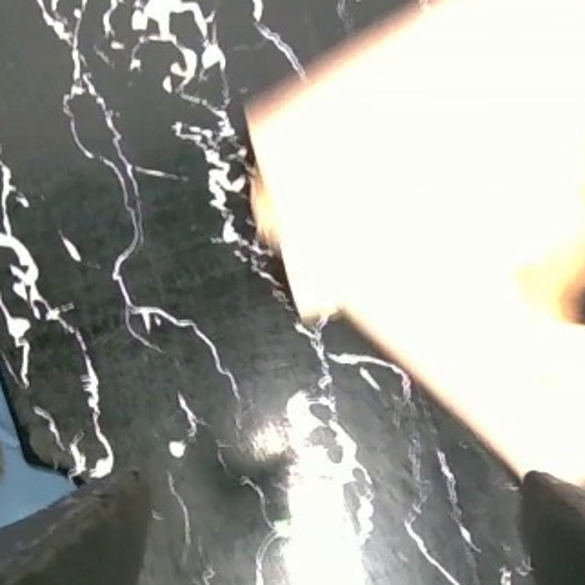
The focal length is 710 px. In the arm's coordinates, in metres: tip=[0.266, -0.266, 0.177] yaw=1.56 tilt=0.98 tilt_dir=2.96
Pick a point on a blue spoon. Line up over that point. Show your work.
Blue spoon: pixel (26, 489)
Spot straight below the gripper: (250, 472)
Offset right in the image: about -0.089 m
Offset up in the image: about -0.007 m
Image right, in the arm's axes = (cos(yaw), sin(yaw)) = (cos(1.56), sin(1.56)) = (0.011, 1.000)
Image up, in the arm's axes = (-sin(yaw), cos(yaw)) = (-1.000, 0.011)
Move = offset right * image right + offset up * image up = -0.089 * (0.011, 1.000) + (-0.007) * (-1.000, 0.011) = (0.006, -0.089) m
New position = tip + move = (0.266, -0.266) + (0.006, -0.089) = (0.272, -0.355) m
Length of the move = sqrt(0.006^2 + (-0.089)^2) = 0.089 m
Lined up before moving (within 0.02 m)? 0.089 >= 0.02, so no
